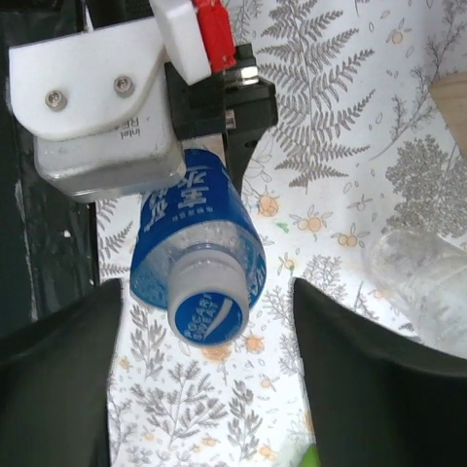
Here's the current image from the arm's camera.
I'm curious how wide the label at pixel (208,318) is. Use cm.
2.4

How wide is the bottle cap at pixel (206,289), so I know how far to open the claw in cm?
2.8

Please compute the straight-line distance between the bottle cap at pixel (206,289) and the label at pixel (208,318). Use cm.
1.3

